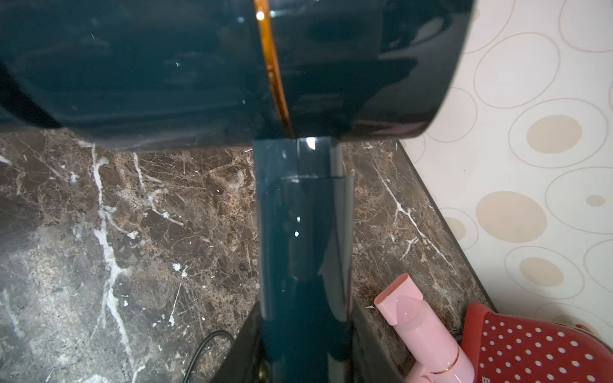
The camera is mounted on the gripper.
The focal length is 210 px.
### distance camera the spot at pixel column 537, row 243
40.3 cm

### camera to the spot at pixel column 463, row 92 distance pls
41.2 cm

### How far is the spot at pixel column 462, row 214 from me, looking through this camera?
49.4 cm

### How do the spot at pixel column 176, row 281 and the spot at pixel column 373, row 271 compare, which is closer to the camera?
the spot at pixel column 176, row 281

